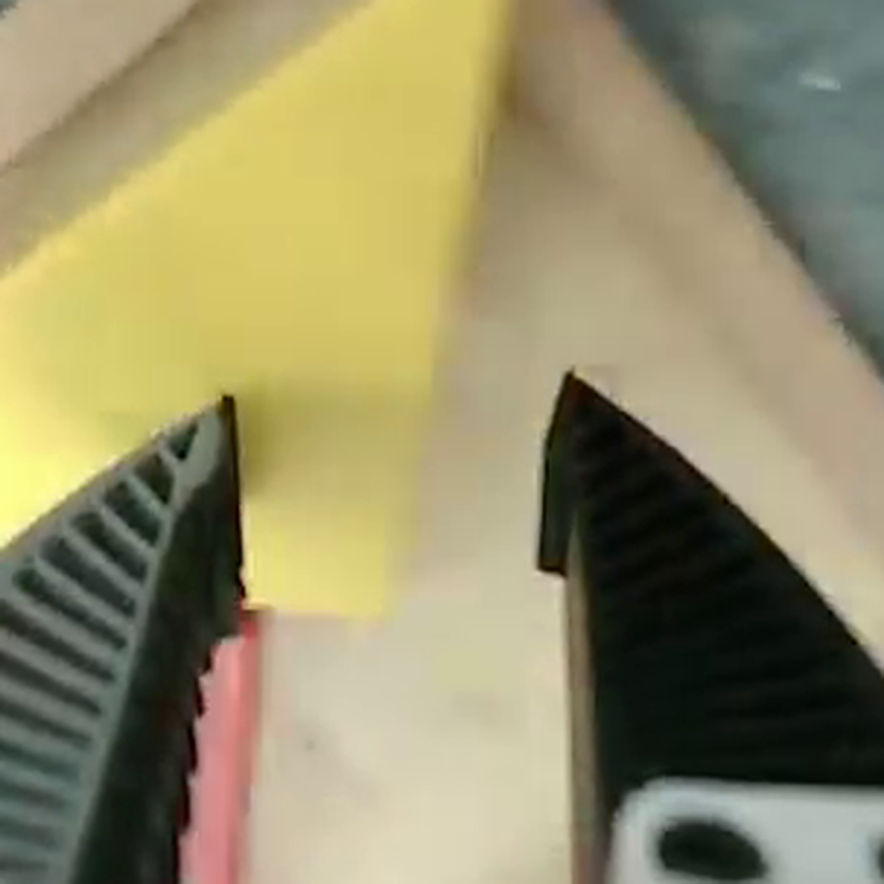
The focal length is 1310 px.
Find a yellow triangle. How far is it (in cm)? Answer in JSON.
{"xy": [272, 269], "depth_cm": 11.6}
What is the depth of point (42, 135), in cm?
11.8
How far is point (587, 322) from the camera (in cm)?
12.7
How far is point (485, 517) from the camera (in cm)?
13.4
